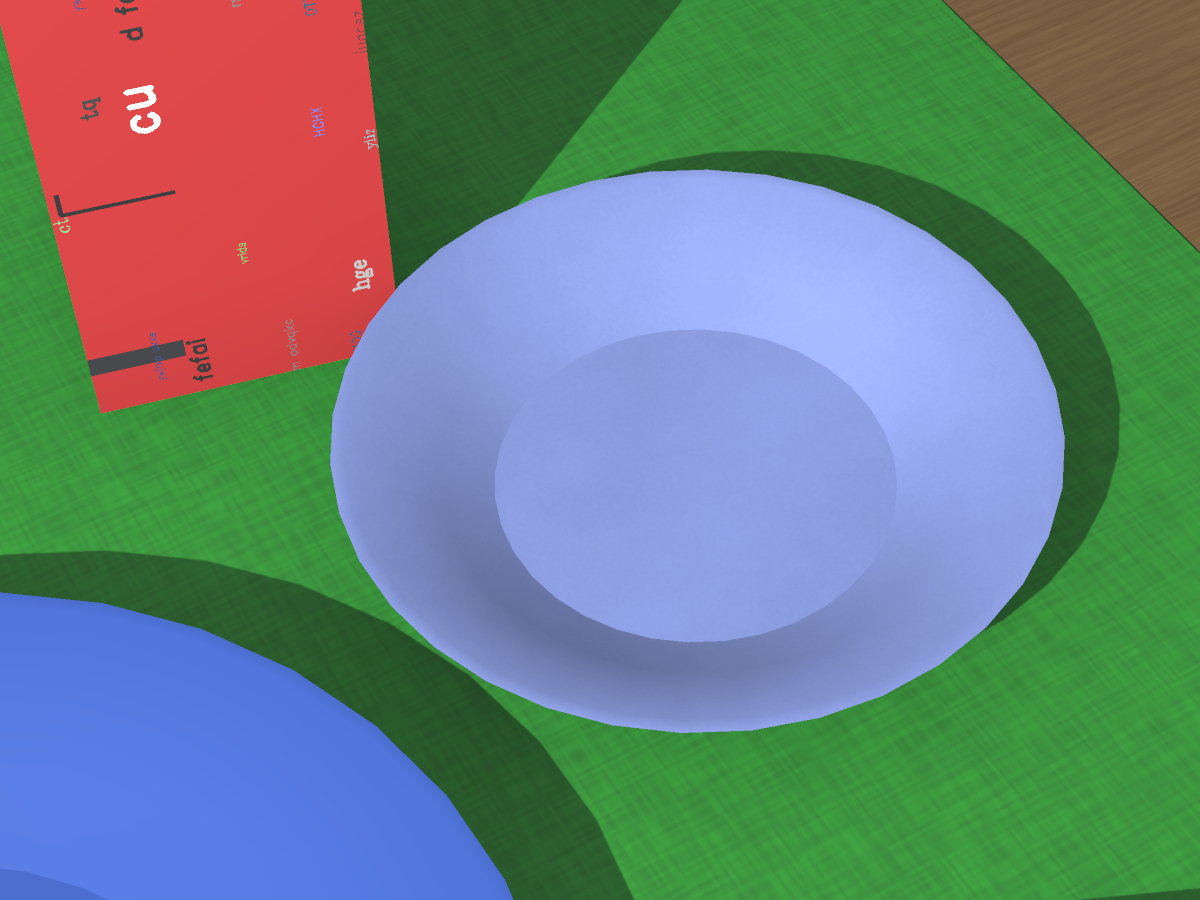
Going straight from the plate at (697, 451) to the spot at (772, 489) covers 0.020 meters.
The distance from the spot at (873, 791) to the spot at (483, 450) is 0.121 meters.
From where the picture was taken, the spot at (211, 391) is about 0.615 meters away.
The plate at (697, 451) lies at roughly 0.595 meters from the camera.
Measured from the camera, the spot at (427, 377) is 0.597 meters away.
